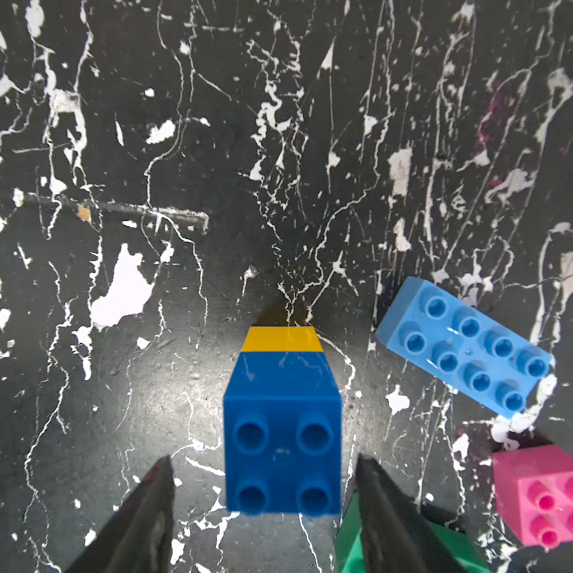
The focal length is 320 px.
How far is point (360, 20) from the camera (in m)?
0.142
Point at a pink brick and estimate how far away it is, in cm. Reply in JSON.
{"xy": [543, 496], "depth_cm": 13.9}
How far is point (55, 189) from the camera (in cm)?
15.6
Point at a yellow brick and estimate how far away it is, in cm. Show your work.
Pixel: (283, 340)
Opposite edges: (245, 339), (318, 339)
Span in the image = 318 - 245 = 73 px
Real span ~ 3.1 cm
Distance from the camera = focal length * real span / span in the image = 320 * 3.1 / 73 = 13.6 cm
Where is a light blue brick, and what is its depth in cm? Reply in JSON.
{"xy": [463, 345], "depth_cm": 13.8}
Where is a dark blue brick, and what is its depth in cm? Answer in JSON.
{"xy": [283, 437], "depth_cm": 8.2}
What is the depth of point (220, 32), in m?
0.145
